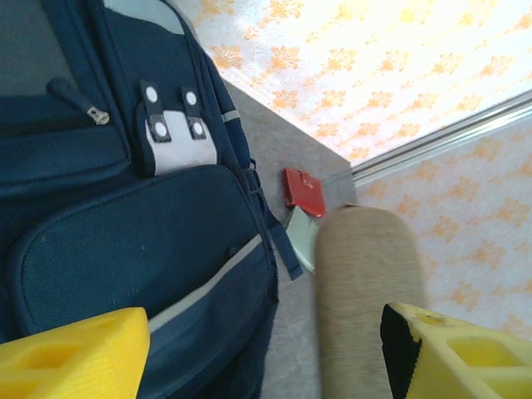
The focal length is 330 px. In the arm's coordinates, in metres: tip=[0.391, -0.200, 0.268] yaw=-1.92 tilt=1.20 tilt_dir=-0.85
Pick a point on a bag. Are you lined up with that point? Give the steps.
Bag: at (134, 205)
Spot straight below the gripper: (49, 350)
Offset right in the image: about 0.027 m
Offset up in the image: about 0.101 m
Image right, in the arm's axes = (cos(yaw), sin(yaw)) = (cos(-1.92), sin(-1.92)) = (-0.342, -0.940)
Image up, in the arm's axes = (-sin(yaw), cos(yaw)) = (0.940, -0.342)
Move = offset right * image right + offset up * image up = 0.027 * (-0.342, -0.940) + 0.101 * (0.940, -0.342) = (0.086, -0.060) m
Goal = tip + move = (0.391, -0.200) + (0.086, -0.060) = (0.477, -0.260) m
Length of the move = sqrt(0.086^2 + (-0.060)^2) = 0.105 m
Lined up (within 0.02 m)? 0.105 >= 0.02, so no
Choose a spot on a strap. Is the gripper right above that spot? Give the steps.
Strap: at (276, 228)
Spot straight below the gripper: (49, 350)
Offset right in the image: about 0.289 m
Offset up in the image: about 0.190 m
Image right, in the arm's axes = (cos(yaw), sin(yaw)) = (cos(-1.92), sin(-1.92)) = (-0.342, -0.940)
Image up, in the arm's axes = (-sin(yaw), cos(yaw)) = (0.940, -0.342)
Move = offset right * image right + offset up * image up = 0.289 * (-0.342, -0.940) + 0.190 * (0.940, -0.342) = (0.080, -0.337) m
Goal = tip + move = (0.391, -0.200) + (0.080, -0.337) = (0.471, -0.537) m
Length of the move = sqrt(0.080^2 + (-0.337)^2) = 0.346 m
Lined up (within 0.02 m)? 0.346 >= 0.02, so no
